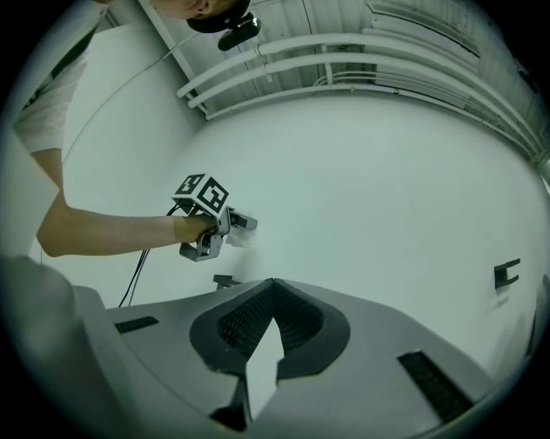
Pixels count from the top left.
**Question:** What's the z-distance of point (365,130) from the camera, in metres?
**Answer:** 0.55 m.

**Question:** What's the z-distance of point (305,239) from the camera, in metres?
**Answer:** 0.40 m.

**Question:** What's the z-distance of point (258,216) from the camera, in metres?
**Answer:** 0.49 m.

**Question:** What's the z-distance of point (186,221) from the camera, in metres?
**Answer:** 0.21 m.

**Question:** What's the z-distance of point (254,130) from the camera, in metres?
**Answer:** 0.80 m.

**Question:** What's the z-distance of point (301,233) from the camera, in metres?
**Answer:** 0.41 m.

